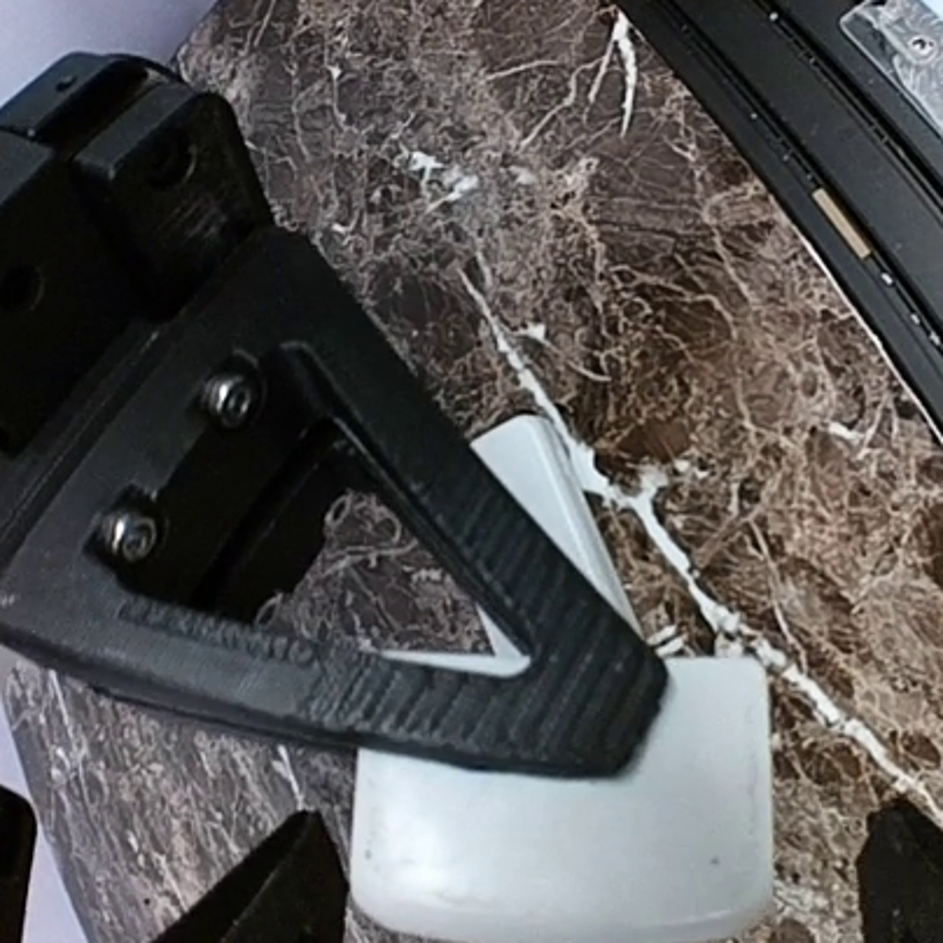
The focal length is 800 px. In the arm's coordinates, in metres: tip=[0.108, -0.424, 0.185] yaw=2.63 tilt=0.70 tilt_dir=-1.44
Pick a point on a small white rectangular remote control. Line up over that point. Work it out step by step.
Small white rectangular remote control: pixel (556, 855)
Spot straight below the gripper: (604, 852)
Gap right in the image ~ 0.001 m
Gap up in the image ~ 0.005 m
Image right, in the arm's axes = (cos(yaw), sin(yaw)) = (cos(2.63), sin(2.63)) = (-0.872, 0.490)
Image up, in the arm's axes = (-sin(yaw), cos(yaw)) = (-0.490, -0.872)
Move = gap right * image right + gap up * image up = 0.001 * (-0.872, 0.490) + 0.005 * (-0.490, -0.872) = (-0.003, -0.004) m
Goal = tip + move = (0.108, -0.424) + (-0.003, -0.004) = (0.105, -0.428) m
Distance to move = sqrt((-0.003)**2 + (-0.004)**2) = 0.005 m
Lined up to begin with (within 0.02 m)? 0.005 < 0.02, so yes
